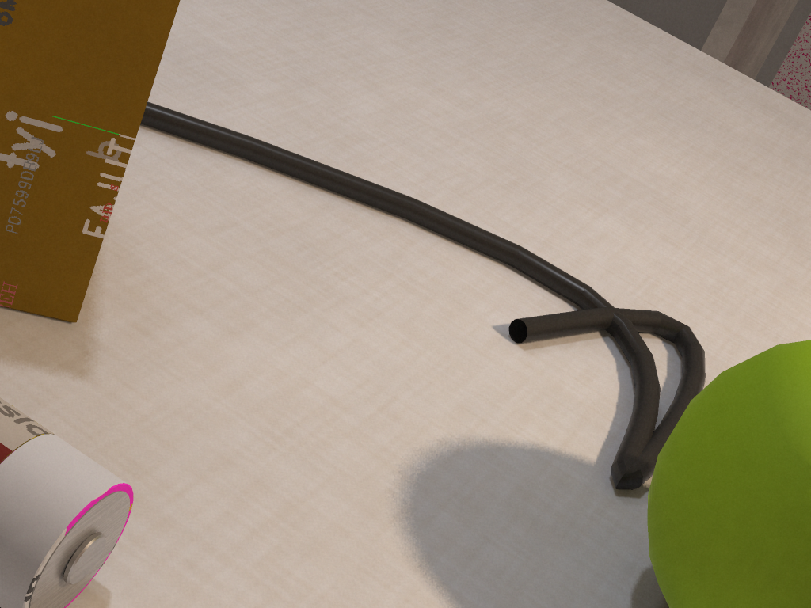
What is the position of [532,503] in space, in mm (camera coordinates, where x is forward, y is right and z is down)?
(294, 27, 43)

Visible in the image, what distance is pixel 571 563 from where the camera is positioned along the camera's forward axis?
11.06 inches

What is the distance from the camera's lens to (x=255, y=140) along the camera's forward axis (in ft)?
1.24

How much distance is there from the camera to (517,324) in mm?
354

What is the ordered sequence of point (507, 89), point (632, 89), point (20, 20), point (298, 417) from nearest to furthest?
point (20, 20) → point (298, 417) → point (507, 89) → point (632, 89)

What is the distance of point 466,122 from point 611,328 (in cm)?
12.6

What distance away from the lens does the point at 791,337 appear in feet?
1.39

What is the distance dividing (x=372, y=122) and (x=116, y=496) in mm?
248

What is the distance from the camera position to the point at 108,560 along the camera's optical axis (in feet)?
0.76

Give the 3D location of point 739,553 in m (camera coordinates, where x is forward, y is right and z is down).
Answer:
(0.238, 0.058, 0.044)

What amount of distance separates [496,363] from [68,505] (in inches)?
6.13

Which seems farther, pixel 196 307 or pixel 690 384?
pixel 690 384

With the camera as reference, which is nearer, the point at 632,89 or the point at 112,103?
the point at 112,103

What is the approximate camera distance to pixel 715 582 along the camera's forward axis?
0.24 metres

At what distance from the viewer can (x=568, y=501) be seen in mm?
300

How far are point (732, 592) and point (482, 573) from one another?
0.167 feet

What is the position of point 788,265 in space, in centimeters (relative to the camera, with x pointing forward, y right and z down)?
(47.6, 13.4, -1.3)

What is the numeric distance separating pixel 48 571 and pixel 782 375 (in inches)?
5.27

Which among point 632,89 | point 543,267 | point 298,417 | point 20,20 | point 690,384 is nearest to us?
point 20,20

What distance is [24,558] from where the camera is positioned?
0.653 feet

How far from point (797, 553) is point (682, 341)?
153 millimetres

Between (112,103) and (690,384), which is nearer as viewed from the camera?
(112,103)

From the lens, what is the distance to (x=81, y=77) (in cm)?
25.4
